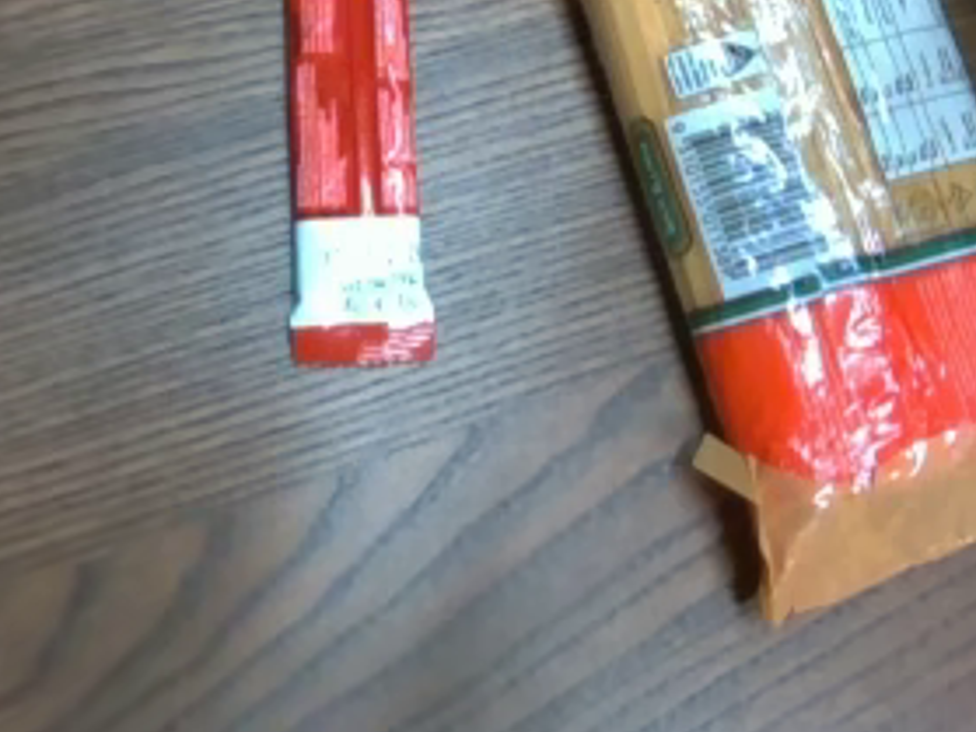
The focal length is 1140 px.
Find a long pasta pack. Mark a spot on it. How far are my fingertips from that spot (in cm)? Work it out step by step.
Where the fingertips would meet: at (380, 648), depth ~ 9.5 cm
Long pasta pack: at (827, 201), depth ~ 25.7 cm
Forward = object depth - fingertip depth = 25.7 - 9.5 = 16.2 cm
Right of the fingertips ~ 10.0 cm
Down from the fingertips ~ -4.4 cm
Straight-line distance = sqrt(forward**2 + right**2 + down**2) = sqrt(16.2**2 + 10.0**2 + (-4.4)**2) = 19.5 cm
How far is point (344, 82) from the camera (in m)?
0.27
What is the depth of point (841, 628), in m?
0.27
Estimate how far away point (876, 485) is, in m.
0.25
